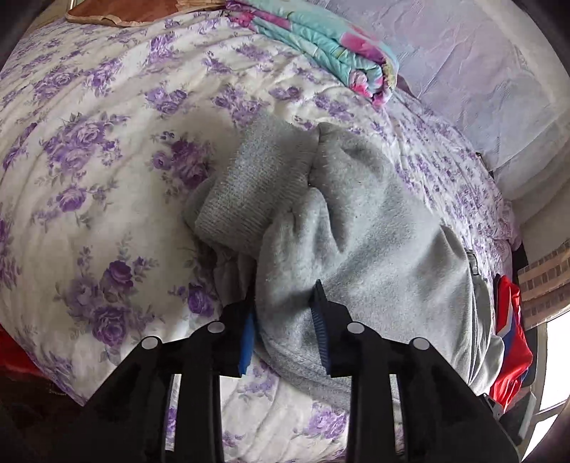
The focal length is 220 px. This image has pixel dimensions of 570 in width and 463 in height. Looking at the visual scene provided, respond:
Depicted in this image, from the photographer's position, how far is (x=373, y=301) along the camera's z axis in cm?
14.1

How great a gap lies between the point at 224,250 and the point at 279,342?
0.056m

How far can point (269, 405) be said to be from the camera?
0.097m

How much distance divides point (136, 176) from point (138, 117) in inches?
2.47

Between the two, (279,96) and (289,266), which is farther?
(279,96)

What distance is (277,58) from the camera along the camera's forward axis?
28.0 centimetres

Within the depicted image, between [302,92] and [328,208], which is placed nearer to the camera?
[328,208]

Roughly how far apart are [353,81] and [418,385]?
0.477 metres

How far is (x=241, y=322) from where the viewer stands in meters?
0.082

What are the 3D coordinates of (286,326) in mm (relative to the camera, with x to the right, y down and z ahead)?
(1, 44, 100)

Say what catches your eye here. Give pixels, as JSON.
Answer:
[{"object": "purple-flower bedspread", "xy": [89, 160]}, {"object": "folded teal quilt", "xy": [321, 46]}]

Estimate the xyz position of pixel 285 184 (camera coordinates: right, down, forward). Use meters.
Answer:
(0.001, -0.023, 0.098)

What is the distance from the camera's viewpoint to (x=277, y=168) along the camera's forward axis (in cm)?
10.0

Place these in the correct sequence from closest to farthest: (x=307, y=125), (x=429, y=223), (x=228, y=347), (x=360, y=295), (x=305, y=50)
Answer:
1. (x=228, y=347)
2. (x=360, y=295)
3. (x=429, y=223)
4. (x=307, y=125)
5. (x=305, y=50)

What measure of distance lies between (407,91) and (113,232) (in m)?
0.938

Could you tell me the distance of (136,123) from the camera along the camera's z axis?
0.125 meters

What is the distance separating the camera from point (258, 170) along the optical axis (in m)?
0.098

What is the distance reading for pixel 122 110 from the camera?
121 millimetres
